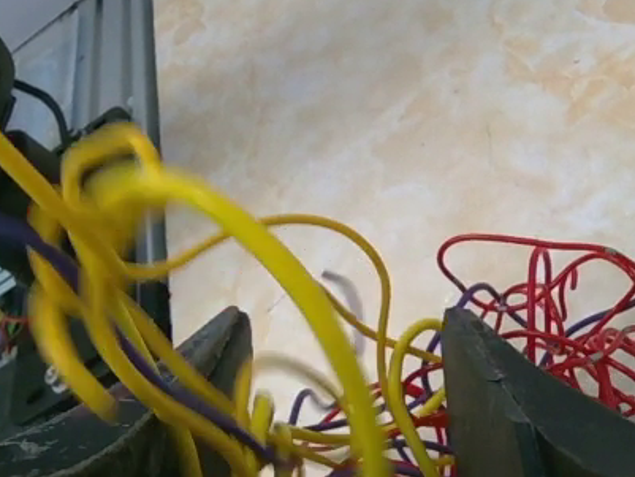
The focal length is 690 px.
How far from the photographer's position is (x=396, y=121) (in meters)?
0.30

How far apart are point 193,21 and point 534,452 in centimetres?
44.4

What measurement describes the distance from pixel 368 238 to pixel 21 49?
47.1 cm

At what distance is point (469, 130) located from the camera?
0.908ft

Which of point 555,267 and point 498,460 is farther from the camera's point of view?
point 555,267

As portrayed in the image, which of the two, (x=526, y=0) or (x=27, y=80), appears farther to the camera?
(x=27, y=80)

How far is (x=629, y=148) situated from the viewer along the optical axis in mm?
230

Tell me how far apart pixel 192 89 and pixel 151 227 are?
0.10 metres

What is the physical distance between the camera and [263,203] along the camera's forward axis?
0.33 meters

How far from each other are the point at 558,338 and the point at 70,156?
26.2 cm

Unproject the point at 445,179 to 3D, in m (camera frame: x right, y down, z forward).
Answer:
(0.051, -0.023, 0.270)

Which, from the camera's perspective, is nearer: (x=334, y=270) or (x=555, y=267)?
(x=555, y=267)

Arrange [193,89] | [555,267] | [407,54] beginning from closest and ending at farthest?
[555,267]
[407,54]
[193,89]

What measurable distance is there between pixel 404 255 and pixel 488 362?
155mm

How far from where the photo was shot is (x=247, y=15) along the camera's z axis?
0.43 meters

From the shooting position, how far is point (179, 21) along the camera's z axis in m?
0.48

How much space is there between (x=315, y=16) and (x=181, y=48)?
0.11 meters

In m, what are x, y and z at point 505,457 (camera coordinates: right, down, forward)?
(0.024, 0.028, 0.087)

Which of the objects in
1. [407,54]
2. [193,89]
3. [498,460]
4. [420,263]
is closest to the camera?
[498,460]

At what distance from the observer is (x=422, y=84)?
307 mm

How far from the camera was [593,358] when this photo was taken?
0.624 feet

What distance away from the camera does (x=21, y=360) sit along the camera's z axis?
0.35 metres

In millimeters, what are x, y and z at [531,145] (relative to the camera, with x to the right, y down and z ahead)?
(82, -36, 255)
